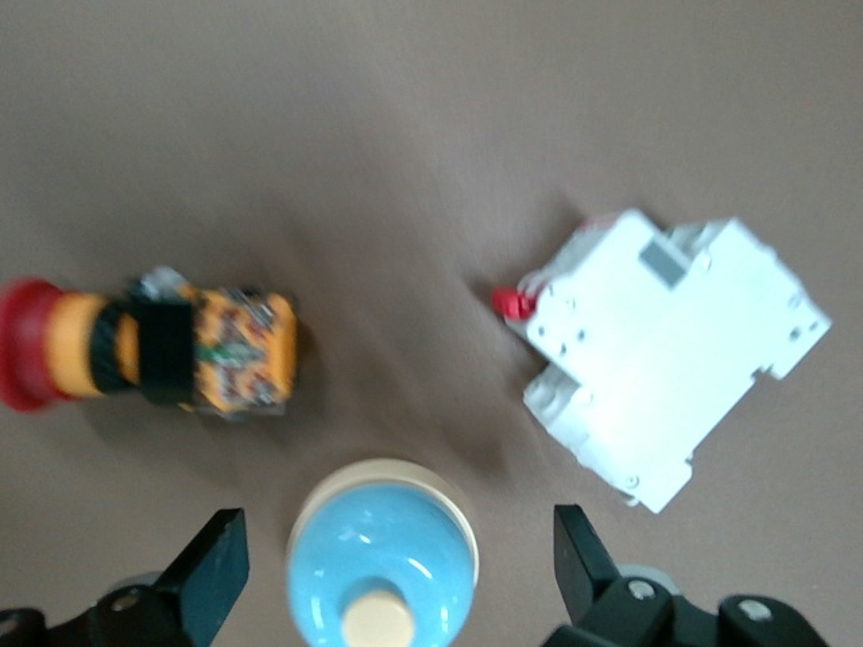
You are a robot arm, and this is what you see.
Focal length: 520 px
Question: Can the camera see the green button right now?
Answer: No

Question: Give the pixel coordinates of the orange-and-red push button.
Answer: column 150, row 347

